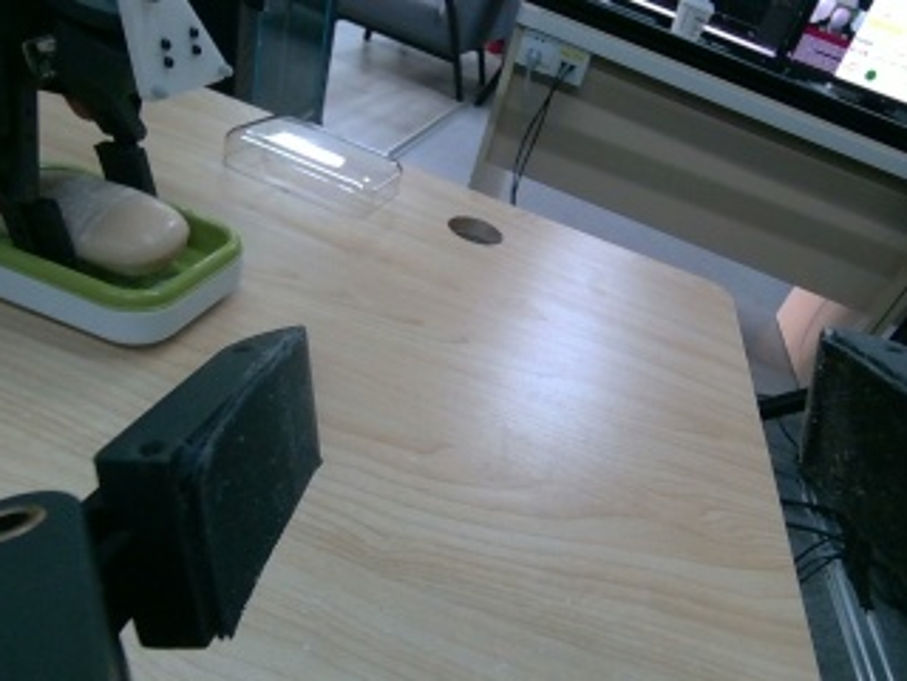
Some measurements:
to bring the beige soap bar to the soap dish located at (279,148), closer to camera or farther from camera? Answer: farther
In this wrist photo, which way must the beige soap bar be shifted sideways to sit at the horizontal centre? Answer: right
